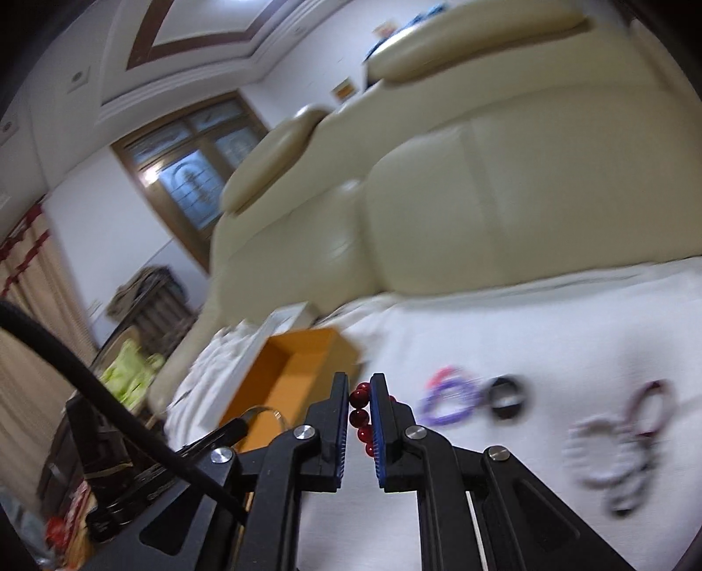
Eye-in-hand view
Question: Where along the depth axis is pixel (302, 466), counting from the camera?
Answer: approximately 6.8 cm

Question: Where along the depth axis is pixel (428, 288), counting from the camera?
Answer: approximately 41.8 cm

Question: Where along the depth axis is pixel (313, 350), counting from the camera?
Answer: approximately 46.9 cm

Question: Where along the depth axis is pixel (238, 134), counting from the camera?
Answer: approximately 306.8 cm

